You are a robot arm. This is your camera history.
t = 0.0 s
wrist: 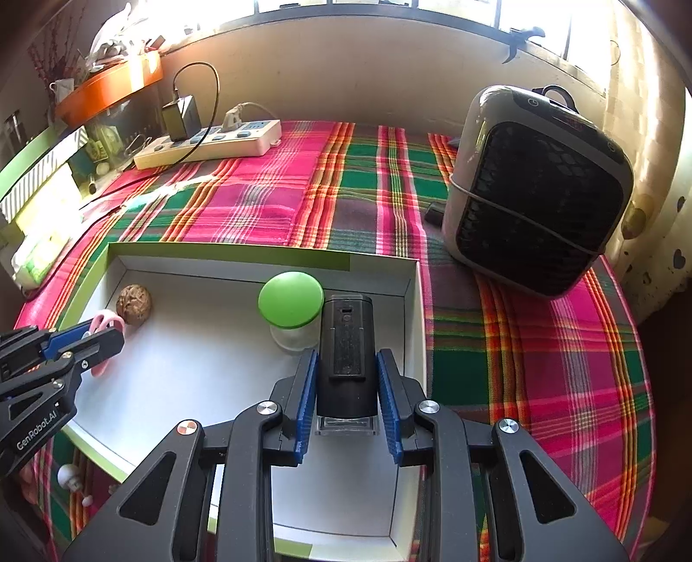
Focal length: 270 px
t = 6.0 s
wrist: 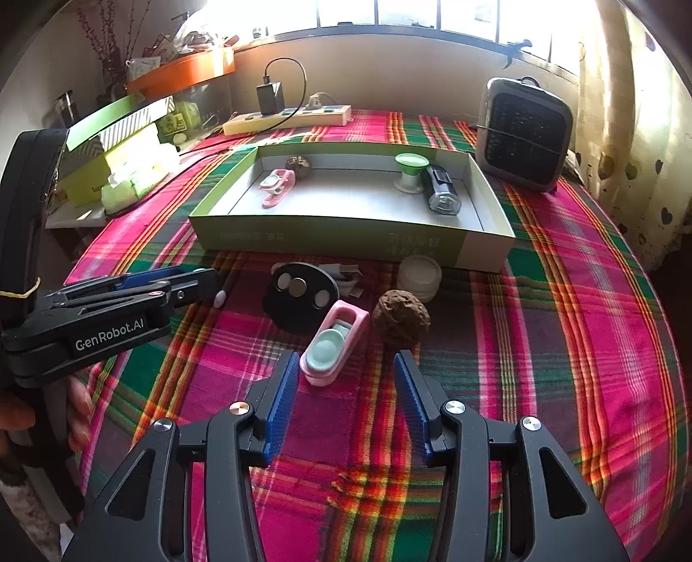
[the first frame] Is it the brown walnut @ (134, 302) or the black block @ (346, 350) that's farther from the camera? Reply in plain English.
The brown walnut.

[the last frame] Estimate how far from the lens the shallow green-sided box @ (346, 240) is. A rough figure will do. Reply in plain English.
Maybe 17cm.

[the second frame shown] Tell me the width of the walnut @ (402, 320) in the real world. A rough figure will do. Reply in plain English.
Close to 3cm.

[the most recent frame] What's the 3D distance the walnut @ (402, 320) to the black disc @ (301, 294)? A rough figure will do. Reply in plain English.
My estimate is 6cm.

